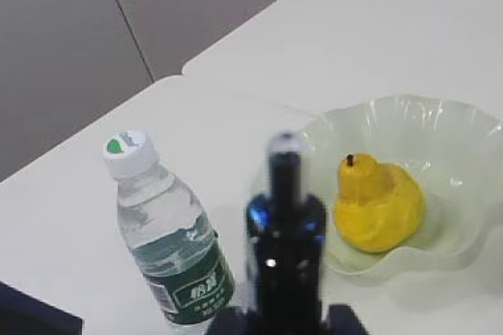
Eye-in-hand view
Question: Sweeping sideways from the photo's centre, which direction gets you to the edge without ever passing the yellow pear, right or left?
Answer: left

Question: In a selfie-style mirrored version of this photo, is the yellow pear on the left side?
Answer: yes

